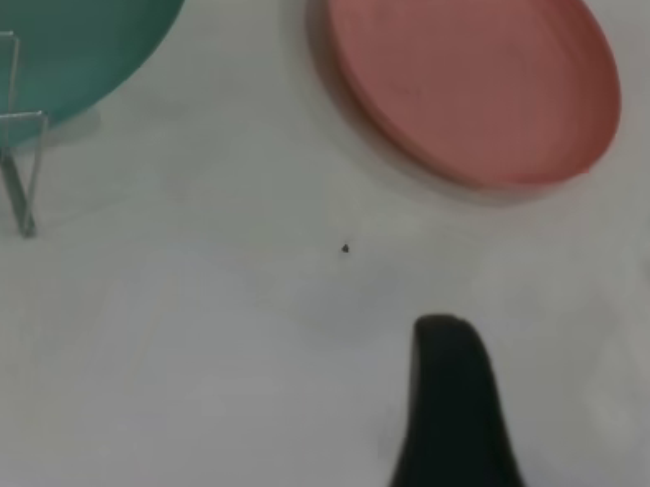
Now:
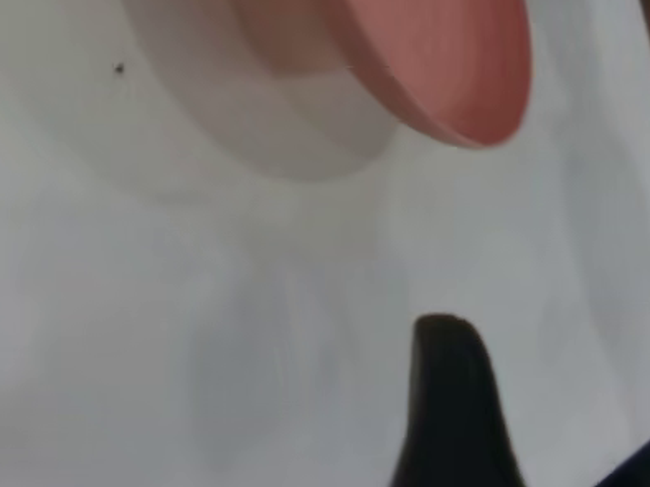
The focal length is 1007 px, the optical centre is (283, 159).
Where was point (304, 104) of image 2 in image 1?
[511, 263]
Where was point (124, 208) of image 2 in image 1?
[360, 363]
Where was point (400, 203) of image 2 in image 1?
[625, 338]
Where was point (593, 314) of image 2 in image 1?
out of view
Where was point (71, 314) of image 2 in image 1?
[328, 450]
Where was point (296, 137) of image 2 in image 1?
[507, 291]
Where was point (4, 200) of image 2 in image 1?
[264, 365]
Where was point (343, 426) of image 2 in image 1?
out of view
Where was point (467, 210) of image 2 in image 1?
out of view
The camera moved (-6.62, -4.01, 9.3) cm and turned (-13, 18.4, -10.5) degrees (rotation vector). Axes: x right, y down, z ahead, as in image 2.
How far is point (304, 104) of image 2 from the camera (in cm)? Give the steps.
Match in image 1: (511, 263)
Lens distortion: small
Without the rotation = (511, 263) rotated by (13, -18.4, 10.5) degrees = (183, 43)
Disparity in x = 183 − 304 = -121 px
Pixels from centre = 183 − 283 = -100 px
Depth = (focal length × move right − pixels from centre × move ahead) / disparity = (1007 × (-6.62) − (-100) × 9.3) / (-121) = (-6666.34 − (-930)) / (-121) = -5736.34 / (-121) = 47.4 cm
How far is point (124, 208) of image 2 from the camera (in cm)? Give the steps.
Match in image 1: (360, 363)
Lens distortion: small
Without the rotation = (360, 363) rotated by (13, -18.4, 10.5) degrees = (15, 114)
Disparity in x = 15 − 124 = -109 px
Pixels from centre = 15 − 283 = -268 px
Depth = (focal length × move right − pixels from centre × move ahead) / disparity = (1007 × (-6.62) − (-268) × 9.3) / (-109) = (-6666.34 − (-2492.4)) / (-109) = -4173.94 / (-109) = 38.3 cm
